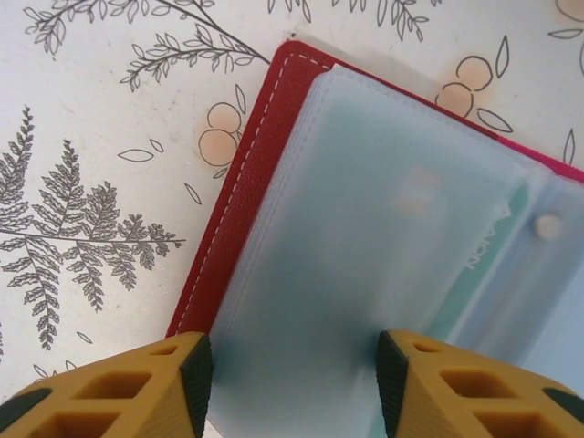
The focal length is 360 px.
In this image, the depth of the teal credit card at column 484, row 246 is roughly 3 inches.
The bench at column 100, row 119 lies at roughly 4 inches from the camera.
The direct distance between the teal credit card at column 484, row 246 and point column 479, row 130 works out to 1 inch.
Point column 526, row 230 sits 3 inches from the camera.
